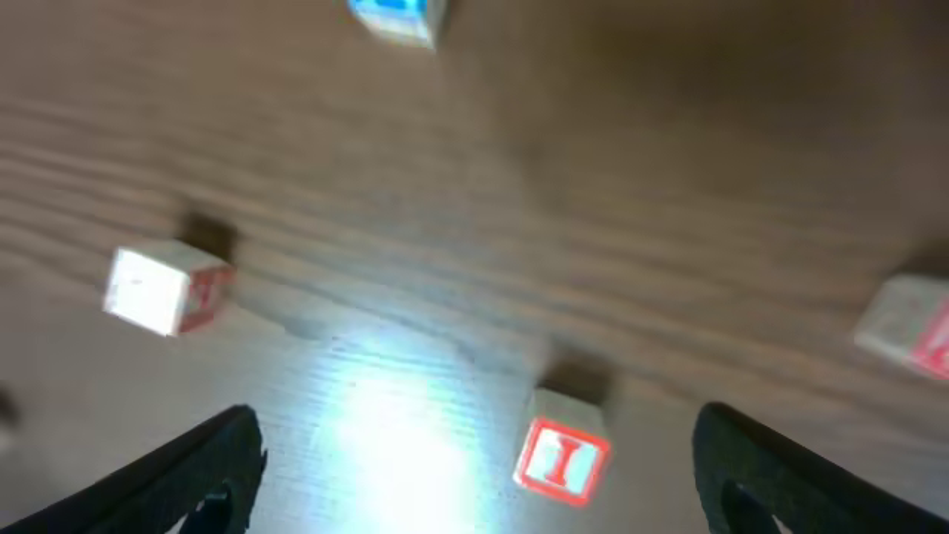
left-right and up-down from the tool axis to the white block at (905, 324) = 15.7 cm right; 2.0 cm down.
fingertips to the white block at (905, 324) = 17.7 cm.
